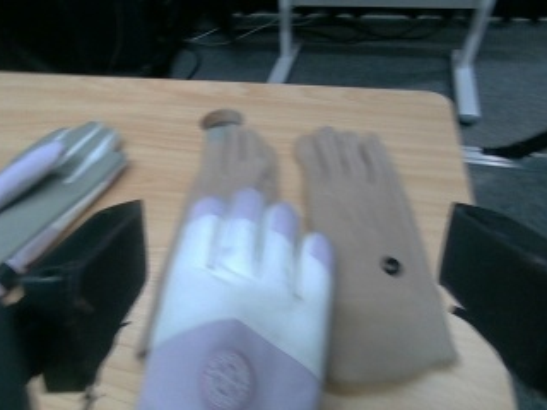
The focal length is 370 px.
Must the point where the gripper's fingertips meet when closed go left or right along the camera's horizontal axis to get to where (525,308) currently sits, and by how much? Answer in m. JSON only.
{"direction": "right", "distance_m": 0.043}

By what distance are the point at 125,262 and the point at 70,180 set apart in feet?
0.974

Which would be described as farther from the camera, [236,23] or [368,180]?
[236,23]

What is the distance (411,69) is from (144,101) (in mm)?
1493

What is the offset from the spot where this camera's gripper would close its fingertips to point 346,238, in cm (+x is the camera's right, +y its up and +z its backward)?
(5.2, -1.7, -17.4)

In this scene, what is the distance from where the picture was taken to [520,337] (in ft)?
0.233

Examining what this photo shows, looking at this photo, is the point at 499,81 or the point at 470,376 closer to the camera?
the point at 470,376

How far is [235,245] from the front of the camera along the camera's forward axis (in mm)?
243

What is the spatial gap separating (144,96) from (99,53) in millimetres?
1290

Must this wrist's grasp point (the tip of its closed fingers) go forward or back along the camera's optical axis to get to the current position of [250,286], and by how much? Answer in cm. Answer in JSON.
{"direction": "forward", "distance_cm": 11.3}

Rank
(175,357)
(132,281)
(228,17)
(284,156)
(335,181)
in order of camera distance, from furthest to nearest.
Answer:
(228,17) > (284,156) > (335,181) > (175,357) > (132,281)

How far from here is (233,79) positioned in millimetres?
1669

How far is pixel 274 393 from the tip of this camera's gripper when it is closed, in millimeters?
127

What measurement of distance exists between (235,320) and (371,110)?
11.87 inches

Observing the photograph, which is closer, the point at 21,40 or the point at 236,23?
the point at 21,40

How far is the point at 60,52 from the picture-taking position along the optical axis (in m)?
1.494

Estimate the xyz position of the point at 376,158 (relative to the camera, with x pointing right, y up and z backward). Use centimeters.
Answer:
(9.2, 4.2, -33.7)

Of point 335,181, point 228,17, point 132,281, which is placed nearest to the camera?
point 132,281

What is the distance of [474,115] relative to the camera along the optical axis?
135.9 centimetres

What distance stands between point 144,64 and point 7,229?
1509mm

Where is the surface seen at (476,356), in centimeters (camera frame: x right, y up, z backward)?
(12.7, -9.5, -23.9)

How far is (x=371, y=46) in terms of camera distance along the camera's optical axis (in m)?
1.802

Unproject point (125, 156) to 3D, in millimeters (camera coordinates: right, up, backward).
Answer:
(-147, 49, -362)

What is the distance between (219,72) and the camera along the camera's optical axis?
1717mm

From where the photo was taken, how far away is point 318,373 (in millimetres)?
207

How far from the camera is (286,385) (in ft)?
0.659

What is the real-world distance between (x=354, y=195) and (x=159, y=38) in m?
1.677
